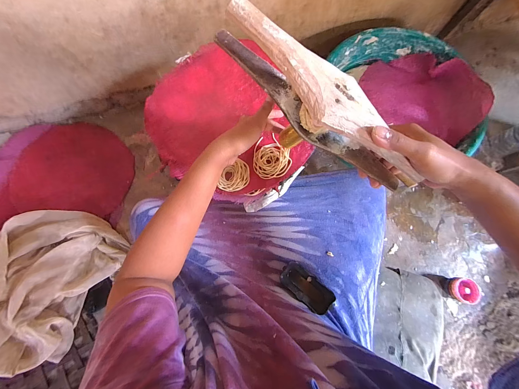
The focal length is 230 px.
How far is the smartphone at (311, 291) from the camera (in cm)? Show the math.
Edge pixels: (283, 269), (330, 307)
Physical span across the view ≈ 12.3 cm
Span in the image = √((330 - 283)² + (307 - 269)²) = 60 px
Depth = focal length · physical span / span in the image = 230 · 12.3 / 60 = 47.1 cm
